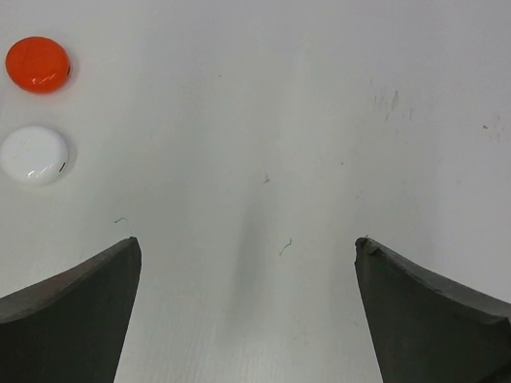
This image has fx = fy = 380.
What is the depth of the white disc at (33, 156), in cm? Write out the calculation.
Actual span ~ 4.7 cm
Edge pixels: (33, 126), (33, 185)
Span in the image = 185 - 126 = 59 px
Depth = focal length * actual span / span in the image = 380 * 4.7 / 59 = 30.3 cm
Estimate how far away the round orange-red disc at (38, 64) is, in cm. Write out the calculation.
Actual span ~ 4.7 cm
Edge pixels: (38, 37), (38, 92)
Span in the image = 92 - 37 = 55 px
Depth = focal length * actual span / span in the image = 380 * 4.7 / 55 = 32.5 cm
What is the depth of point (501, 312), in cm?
7.7
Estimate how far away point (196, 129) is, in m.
0.33
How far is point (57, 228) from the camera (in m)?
0.29
